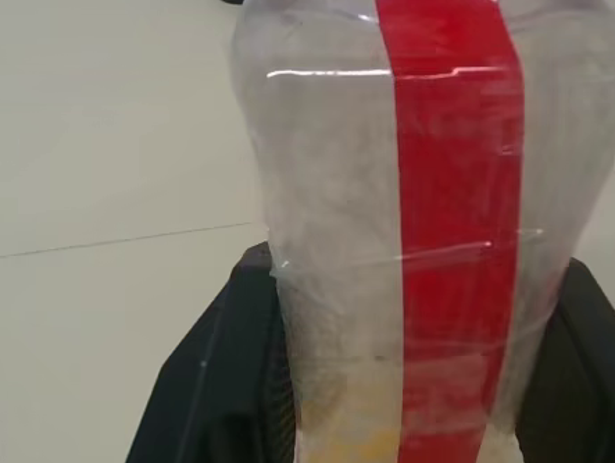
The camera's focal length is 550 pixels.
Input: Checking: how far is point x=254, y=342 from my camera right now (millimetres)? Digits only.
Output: 64
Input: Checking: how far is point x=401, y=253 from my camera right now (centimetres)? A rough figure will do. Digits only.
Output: 6
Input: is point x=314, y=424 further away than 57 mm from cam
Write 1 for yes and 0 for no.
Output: 1
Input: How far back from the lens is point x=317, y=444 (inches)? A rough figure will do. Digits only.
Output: 3
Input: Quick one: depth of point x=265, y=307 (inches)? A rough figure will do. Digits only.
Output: 3
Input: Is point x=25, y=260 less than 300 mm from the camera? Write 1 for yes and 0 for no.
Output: 1
